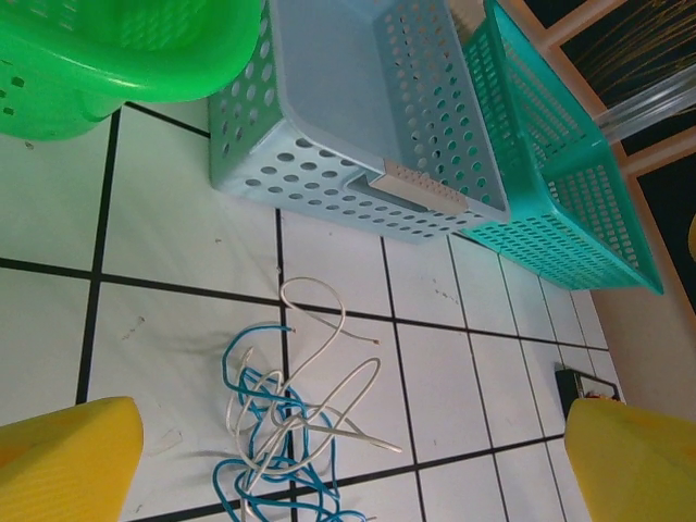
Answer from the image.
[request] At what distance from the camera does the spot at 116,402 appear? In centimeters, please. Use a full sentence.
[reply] The spot at 116,402 appears at a camera distance of 8.6 cm.
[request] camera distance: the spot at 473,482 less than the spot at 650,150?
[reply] yes
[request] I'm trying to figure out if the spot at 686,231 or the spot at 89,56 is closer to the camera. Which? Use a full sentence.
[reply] Depth-wise, of the spot at 686,231 and the spot at 89,56, the nearer is the spot at 89,56.
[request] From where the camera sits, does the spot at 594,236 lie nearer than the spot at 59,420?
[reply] no
